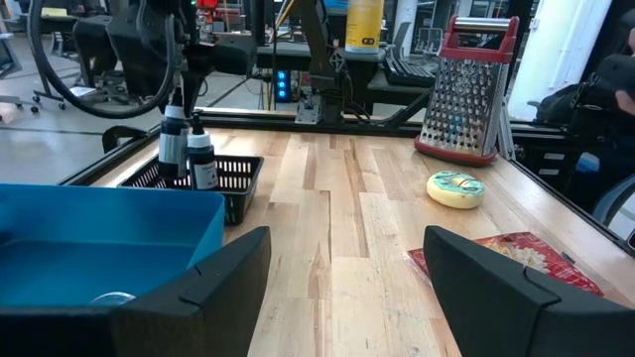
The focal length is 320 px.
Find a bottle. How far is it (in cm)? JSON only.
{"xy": [201, 157], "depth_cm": 41.3}
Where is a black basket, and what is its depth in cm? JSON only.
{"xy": [239, 168], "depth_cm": 46.4}
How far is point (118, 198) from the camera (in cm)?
33.4
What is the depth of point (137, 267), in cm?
32.5
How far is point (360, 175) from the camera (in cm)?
55.2
